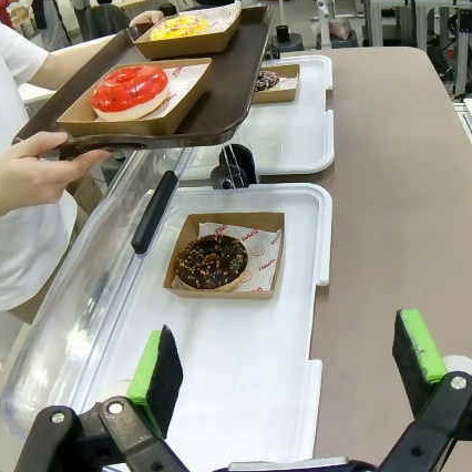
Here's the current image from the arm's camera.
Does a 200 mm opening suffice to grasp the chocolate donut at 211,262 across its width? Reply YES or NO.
YES
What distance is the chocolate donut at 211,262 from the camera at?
About 511 mm
